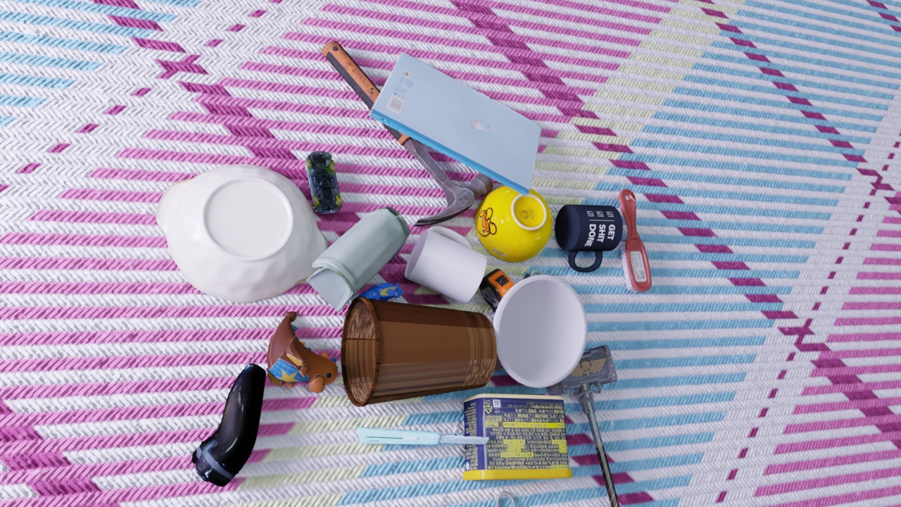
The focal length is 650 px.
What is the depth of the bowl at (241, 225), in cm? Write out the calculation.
Edge pixels: (162, 233), (322, 234)
Actual size parallel to the image plane ≈ 20.2 cm
Size in the image = sqrt((322 - 162)^2 + (234 - 233)^2) = 160 px
Depth = focal length * actual size / size in the image = 650 * 20.2 / 160 = 82.1 cm
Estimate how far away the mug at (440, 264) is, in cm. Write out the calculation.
Edge pixels: (413, 247), (482, 278)
Actual size parallel to the image plane ≈ 10.6 cm
Size in the image = sqrt((482 - 413)^2 + (278 - 247)^2) = 76 px
Depth = focal length * actual size / size in the image = 650 * 10.6 / 76 = 90.7 cm
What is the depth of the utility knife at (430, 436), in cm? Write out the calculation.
Edge pixels: (356, 435), (488, 440)
Actual size parallel to the image plane ≈ 16.5 cm
Size in the image = sqrt((488 - 356)^2 + (440 - 435)^2) = 132 px
Depth = focal length * actual size / size in the image = 650 * 16.5 / 132 = 81.2 cm
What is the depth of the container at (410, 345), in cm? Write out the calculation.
Edge pixels: (341, 351), (497, 352)
Actual size parallel to the image plane ≈ 19.7 cm
Size in the image = sqrt((497 - 341)^2 + (352 - 351)^2) = 156 px
Depth = focal length * actual size / size in the image = 650 * 19.7 / 156 = 82.1 cm
